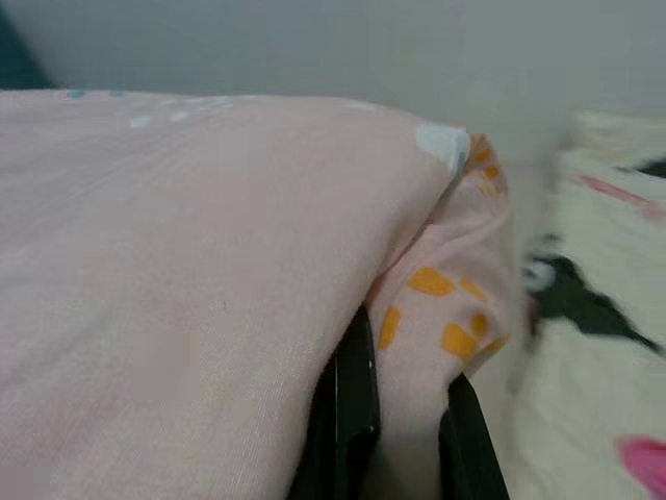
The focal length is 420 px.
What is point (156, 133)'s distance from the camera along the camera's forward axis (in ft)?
0.502

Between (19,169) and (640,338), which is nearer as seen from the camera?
(19,169)

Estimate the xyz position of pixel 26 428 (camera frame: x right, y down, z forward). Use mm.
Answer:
(-51, 30, 69)

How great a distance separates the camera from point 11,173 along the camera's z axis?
0.140 metres

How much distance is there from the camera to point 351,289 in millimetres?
80

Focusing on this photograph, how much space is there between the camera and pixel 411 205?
10.4 centimetres

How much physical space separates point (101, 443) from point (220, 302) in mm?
29

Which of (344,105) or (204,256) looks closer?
(204,256)

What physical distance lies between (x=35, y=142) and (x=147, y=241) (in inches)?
3.67

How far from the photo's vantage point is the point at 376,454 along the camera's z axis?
6.5 centimetres

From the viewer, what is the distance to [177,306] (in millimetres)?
83

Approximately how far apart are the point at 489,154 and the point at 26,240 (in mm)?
134

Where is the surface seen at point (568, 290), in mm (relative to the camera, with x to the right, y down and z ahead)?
(281, 55, 506)

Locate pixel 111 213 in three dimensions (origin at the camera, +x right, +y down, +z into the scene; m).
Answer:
(-0.060, -0.008, 0.112)

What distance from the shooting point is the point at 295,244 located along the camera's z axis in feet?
0.297

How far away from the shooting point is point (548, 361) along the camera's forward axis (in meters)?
0.435

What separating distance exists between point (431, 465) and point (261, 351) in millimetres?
32

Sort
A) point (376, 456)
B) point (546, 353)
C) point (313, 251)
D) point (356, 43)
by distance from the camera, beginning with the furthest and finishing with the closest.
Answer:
point (356, 43) → point (546, 353) → point (313, 251) → point (376, 456)

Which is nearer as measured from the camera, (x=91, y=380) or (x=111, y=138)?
(x=91, y=380)

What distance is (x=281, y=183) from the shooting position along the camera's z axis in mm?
112

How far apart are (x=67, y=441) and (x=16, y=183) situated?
0.104 metres

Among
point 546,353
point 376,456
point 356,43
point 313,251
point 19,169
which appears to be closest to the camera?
point 376,456

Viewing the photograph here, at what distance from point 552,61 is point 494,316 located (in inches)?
34.83
